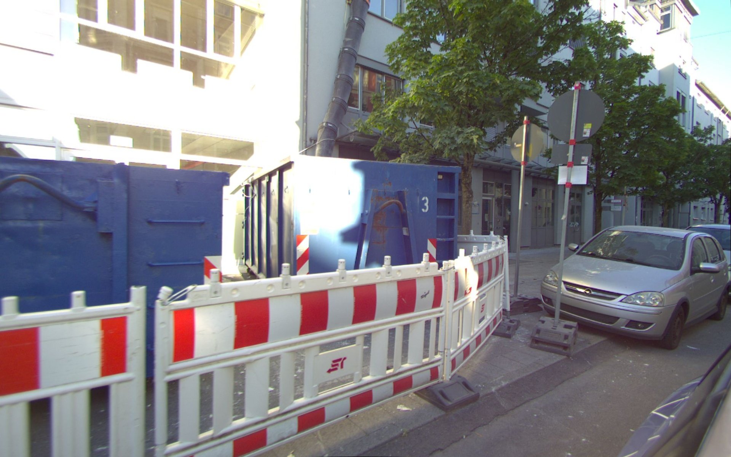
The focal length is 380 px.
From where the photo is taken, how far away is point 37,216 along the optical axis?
2505 millimetres

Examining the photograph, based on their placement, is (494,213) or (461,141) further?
(494,213)

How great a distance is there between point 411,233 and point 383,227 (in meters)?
0.37

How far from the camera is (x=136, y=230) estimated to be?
2.80 meters

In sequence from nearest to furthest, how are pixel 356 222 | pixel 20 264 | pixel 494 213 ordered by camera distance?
pixel 20 264
pixel 356 222
pixel 494 213

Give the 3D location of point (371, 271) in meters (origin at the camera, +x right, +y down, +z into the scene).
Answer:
(0.14, 0.58, 4.80)

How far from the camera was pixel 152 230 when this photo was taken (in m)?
2.86

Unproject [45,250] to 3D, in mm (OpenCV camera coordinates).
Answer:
(-2114, 166, 2538)

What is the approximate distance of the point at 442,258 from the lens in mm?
5235

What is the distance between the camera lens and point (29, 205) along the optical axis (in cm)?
248

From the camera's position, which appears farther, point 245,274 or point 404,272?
point 245,274

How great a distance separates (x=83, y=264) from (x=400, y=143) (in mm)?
6762

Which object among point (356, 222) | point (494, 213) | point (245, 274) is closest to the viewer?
point (356, 222)

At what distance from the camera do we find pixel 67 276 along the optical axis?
260 cm

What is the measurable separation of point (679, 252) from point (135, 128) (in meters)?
11.4

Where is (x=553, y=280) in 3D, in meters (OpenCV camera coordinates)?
(2.72, 0.77, 5.35)

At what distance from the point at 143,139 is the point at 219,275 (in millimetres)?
5386

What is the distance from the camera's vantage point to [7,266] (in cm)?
244

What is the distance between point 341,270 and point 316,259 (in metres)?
0.34

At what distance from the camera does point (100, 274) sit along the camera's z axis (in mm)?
2690

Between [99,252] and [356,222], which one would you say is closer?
[99,252]

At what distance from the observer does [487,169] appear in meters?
16.0

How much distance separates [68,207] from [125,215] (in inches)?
13.2
